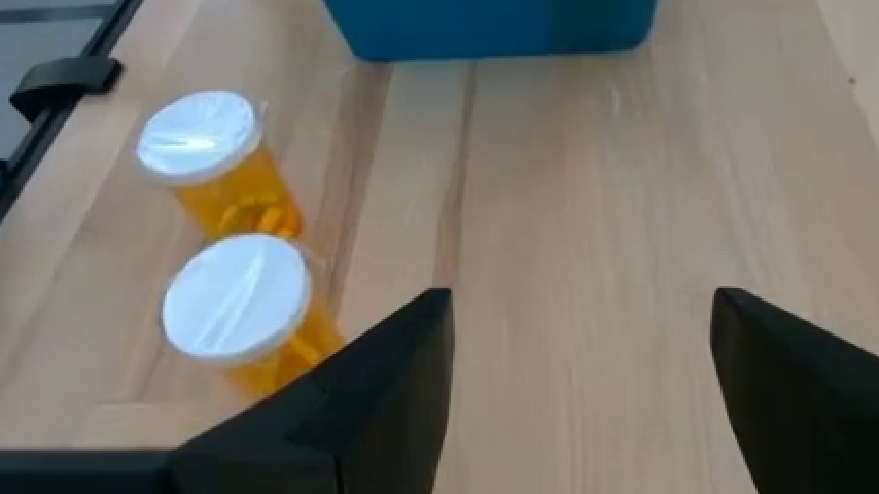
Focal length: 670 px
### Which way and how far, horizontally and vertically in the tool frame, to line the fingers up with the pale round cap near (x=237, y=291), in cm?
It's 9.7 centimetres to the left and 4.2 centimetres down in the gripper's frame.

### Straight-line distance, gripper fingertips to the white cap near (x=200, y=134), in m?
0.197 metres away.

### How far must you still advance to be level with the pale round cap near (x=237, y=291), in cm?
Approximately 8.6 centimetres.

